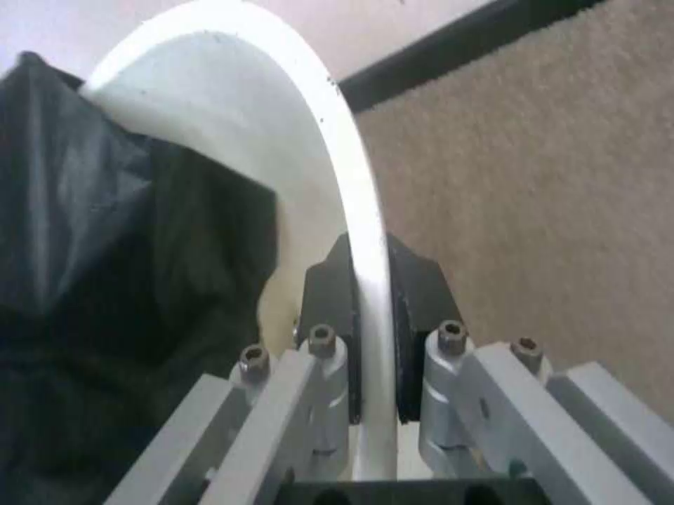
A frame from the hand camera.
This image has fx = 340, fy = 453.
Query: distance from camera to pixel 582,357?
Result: approximately 31.5 cm
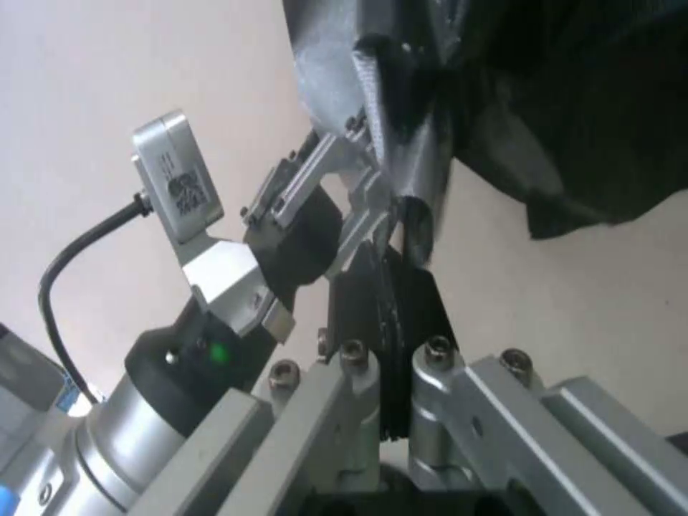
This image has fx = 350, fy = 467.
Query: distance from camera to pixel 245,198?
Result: approximately 50.9 cm
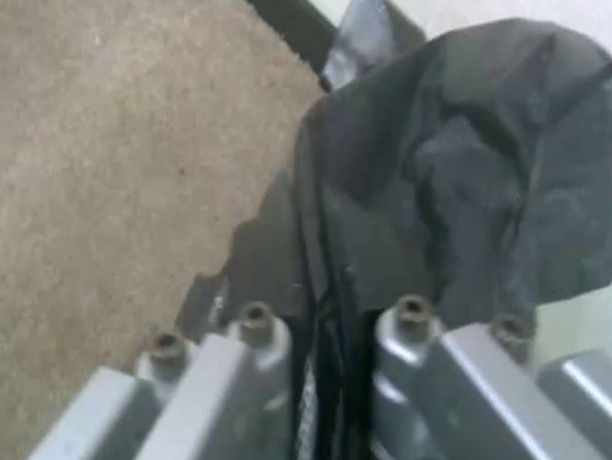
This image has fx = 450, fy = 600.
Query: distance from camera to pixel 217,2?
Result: approximately 53.3 cm
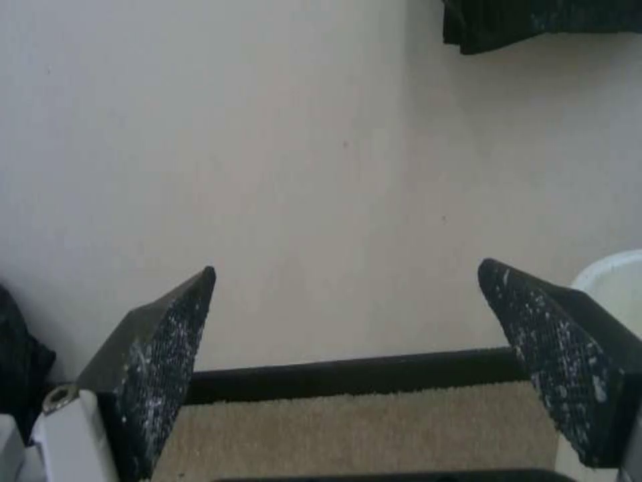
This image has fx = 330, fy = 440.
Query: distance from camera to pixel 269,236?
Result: approximately 48.9 cm
